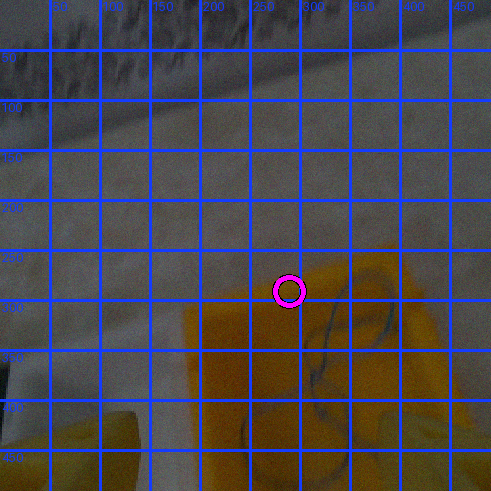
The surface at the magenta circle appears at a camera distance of two hundred twenty-eight millimetres.
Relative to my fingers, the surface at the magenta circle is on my right.
